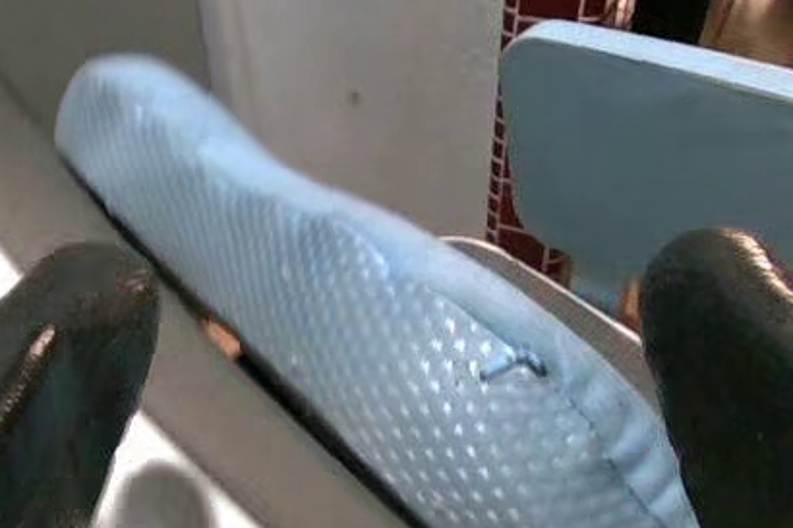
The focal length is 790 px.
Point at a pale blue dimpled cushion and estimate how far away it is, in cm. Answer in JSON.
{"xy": [391, 360], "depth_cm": 22.8}
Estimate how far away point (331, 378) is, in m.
0.243
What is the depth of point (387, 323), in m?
0.230
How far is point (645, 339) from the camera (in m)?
0.102
